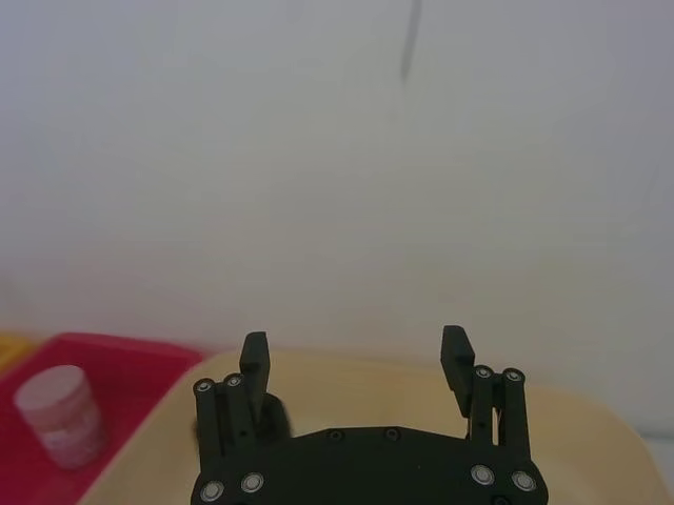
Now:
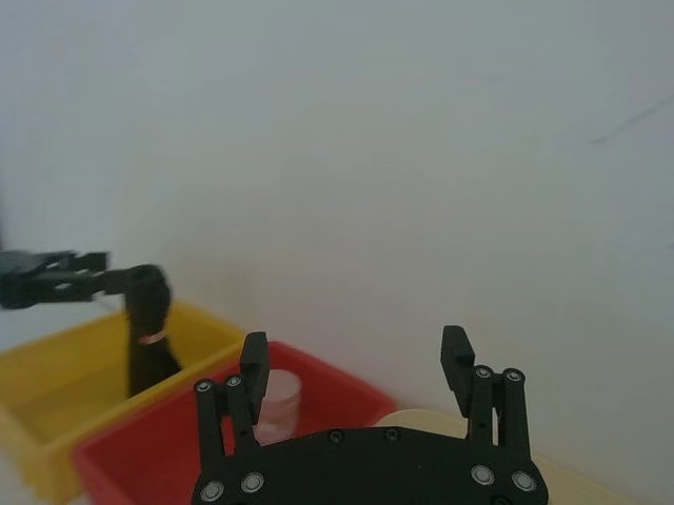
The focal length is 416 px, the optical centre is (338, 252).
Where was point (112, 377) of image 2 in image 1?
out of view
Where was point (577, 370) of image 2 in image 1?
[353, 267]
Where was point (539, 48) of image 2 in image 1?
out of view
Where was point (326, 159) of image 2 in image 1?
[22, 102]
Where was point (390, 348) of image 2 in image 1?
[185, 300]
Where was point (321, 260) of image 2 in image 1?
[75, 226]
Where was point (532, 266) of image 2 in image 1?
[278, 173]
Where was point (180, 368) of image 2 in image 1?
out of view
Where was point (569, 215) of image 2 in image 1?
[291, 107]
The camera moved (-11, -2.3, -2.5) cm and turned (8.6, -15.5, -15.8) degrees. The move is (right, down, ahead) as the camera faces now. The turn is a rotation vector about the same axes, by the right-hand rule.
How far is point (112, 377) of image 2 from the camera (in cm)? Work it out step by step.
In image 1: out of view, so can't triangulate
Estimated depth ~ 51.1 cm
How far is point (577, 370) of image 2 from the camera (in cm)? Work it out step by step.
In image 1: (353, 267)
Lens distortion: small
With the camera's turn undone = (353, 267) rotated by (-8.6, 15.5, 15.8) degrees = (456, 352)
Parallax in x = 456 - 577 = -121 px
Pixels from centre = 456 - 338 = 118 px
Depth = (focal length * move right - pixels from centre * move ahead) / parallax = (416 * (-11) - 118 * (-2.5)) / (-121) = (-4576 - (-295)) / (-121) = -4281 / (-121) = 35.4 cm
